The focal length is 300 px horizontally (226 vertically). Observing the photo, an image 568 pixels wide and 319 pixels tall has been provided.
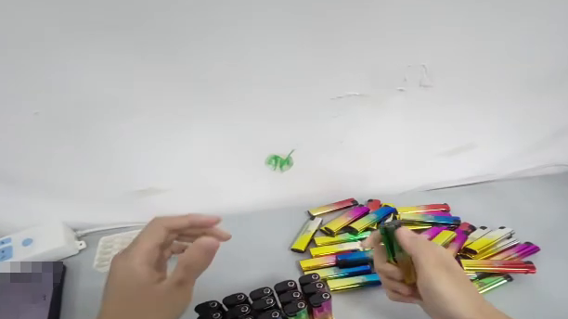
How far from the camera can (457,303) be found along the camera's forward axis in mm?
174

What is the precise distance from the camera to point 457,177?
0.470m

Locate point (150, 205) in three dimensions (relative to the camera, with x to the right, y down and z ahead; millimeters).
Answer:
(-192, 91, 446)

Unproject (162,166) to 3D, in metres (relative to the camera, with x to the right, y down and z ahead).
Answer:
(-0.163, 0.017, 0.437)

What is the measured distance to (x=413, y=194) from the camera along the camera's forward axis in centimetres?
50.7

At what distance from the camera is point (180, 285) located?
18.6cm

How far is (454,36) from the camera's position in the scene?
360mm

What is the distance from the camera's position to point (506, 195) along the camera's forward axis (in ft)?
1.541

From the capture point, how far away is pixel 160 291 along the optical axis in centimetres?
18.3

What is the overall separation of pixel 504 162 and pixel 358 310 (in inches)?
15.53

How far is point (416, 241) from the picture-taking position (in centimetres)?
20.7

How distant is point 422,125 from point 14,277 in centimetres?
57.6

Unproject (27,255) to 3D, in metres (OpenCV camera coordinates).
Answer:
(-0.331, 0.167, 0.393)

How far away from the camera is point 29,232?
0.445m

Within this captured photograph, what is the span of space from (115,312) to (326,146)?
0.332 m
